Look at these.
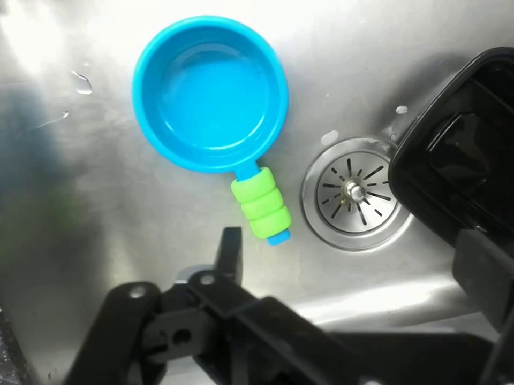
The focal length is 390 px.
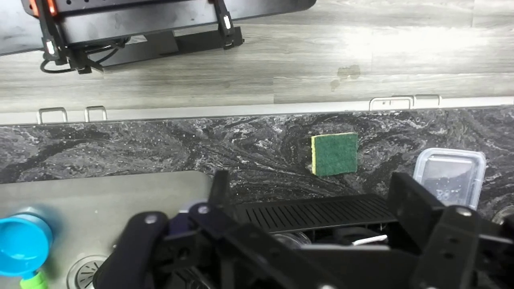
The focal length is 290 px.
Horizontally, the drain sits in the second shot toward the left.
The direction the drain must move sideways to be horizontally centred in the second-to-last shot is left.
